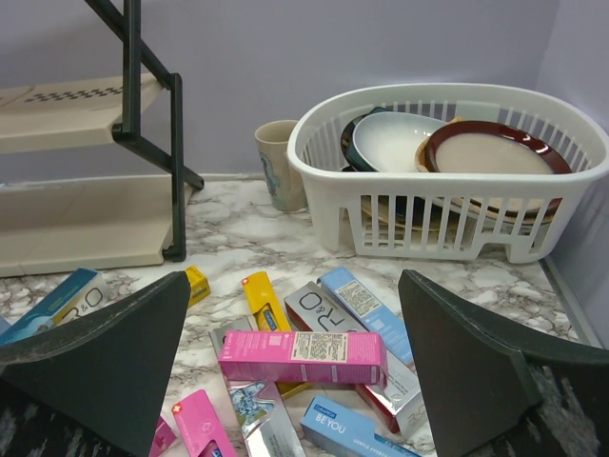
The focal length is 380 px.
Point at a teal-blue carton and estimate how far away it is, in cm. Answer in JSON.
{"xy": [339, 283], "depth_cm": 48.7}
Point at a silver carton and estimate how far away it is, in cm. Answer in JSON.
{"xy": [269, 433], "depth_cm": 34.3}
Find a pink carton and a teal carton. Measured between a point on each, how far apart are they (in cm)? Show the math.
Pink carton: at (263, 356), depth ≈ 36.8 cm
Teal carton: at (81, 294), depth ≈ 50.2 cm
Offset across the image ≈ 26.5 cm
Depth offset = 50.2 - 36.8 = 13.4 cm
Distance = √(offset across the image² + depth offset²) = √(26.5² + 13.4²) = 29.7 cm
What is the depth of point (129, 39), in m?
0.482
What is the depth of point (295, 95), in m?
0.709
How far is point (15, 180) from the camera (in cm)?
86.7
